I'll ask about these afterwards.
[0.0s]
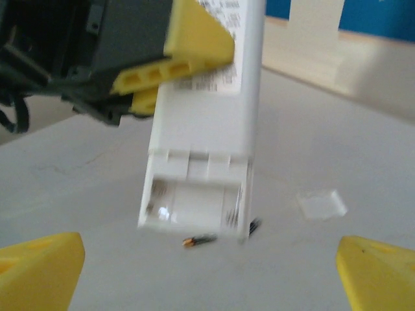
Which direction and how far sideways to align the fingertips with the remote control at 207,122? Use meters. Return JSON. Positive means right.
{"right_m": -0.001}
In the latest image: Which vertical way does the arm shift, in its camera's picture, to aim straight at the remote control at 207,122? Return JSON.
{"value": "up"}
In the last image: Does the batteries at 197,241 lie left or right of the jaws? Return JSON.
{"value": "left"}
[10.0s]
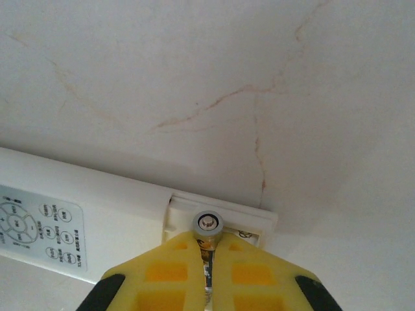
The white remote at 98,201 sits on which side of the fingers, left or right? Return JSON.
{"value": "left"}
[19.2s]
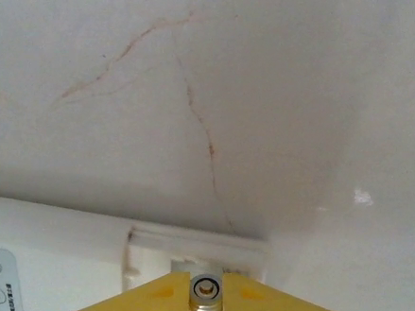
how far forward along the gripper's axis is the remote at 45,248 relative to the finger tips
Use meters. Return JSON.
{"value_m": 0.010}
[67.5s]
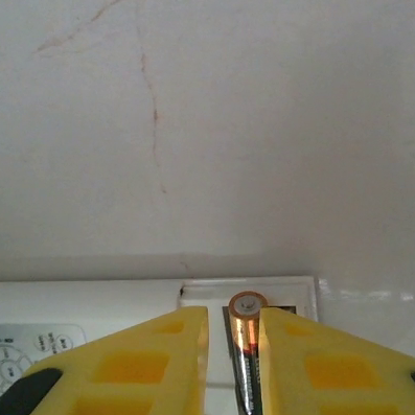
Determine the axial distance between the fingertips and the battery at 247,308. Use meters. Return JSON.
{"value_m": 0.012}
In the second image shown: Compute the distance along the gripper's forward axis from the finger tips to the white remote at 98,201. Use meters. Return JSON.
{"value_m": 0.006}
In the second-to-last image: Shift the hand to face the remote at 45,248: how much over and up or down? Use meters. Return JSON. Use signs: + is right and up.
{"right_m": -0.045, "up_m": 0.004}
